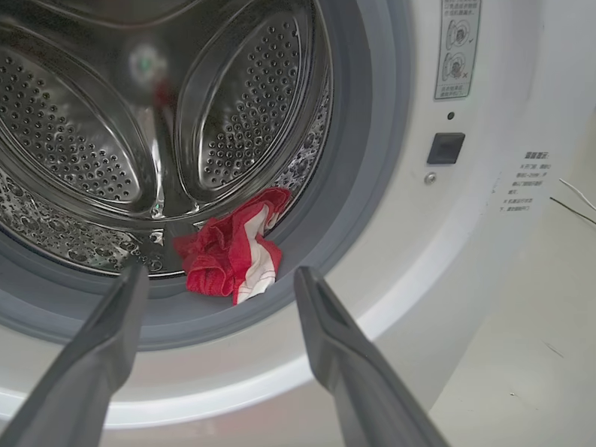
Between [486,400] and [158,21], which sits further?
[486,400]

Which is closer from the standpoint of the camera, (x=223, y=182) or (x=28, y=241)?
(x=28, y=241)

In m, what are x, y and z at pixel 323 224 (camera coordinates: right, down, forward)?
(0.018, 0.001, 0.279)

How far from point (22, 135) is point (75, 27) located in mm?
172

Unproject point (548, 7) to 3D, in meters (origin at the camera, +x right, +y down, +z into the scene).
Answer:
(0.130, -0.113, 0.219)

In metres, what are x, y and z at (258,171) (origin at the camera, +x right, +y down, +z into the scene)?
(-0.065, -0.084, 0.613)

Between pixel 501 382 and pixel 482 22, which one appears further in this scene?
pixel 501 382

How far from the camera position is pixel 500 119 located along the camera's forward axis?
0.248 meters

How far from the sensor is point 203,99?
528 mm

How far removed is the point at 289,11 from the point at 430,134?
35.6 centimetres

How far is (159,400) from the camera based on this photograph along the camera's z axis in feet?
0.970

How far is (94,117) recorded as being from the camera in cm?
49.9

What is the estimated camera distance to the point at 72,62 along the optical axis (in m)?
0.453

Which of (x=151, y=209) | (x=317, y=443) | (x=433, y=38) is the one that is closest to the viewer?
(x=433, y=38)

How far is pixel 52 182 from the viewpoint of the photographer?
0.515 metres

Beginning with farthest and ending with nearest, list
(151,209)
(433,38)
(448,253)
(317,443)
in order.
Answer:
(151,209), (317,443), (448,253), (433,38)

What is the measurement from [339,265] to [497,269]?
13.4 cm

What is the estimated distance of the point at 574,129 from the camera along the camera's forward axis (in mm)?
274

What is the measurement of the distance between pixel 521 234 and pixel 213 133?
1.370 feet

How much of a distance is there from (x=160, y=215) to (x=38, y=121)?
0.228 m

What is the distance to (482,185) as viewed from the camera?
0.272 metres

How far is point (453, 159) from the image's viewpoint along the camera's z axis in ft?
0.860

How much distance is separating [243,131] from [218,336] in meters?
0.374
